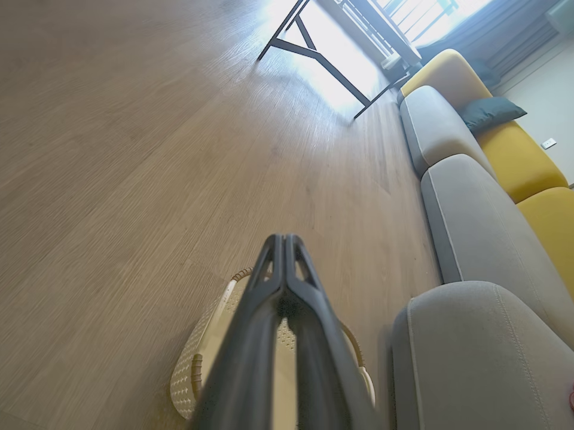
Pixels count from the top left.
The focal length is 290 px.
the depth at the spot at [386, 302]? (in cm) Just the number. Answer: 94.2
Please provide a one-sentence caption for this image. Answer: A robotic gripper is positioned above the floor of a bright living room.
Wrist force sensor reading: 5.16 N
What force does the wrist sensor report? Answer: 5.16 N
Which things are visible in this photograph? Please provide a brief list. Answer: Sofa, cushion, table, basket, curtain, wooden floor, gripper
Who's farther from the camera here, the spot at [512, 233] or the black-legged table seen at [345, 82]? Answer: black-legged table seen at [345, 82]
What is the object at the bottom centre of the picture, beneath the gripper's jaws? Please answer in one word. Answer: Basket
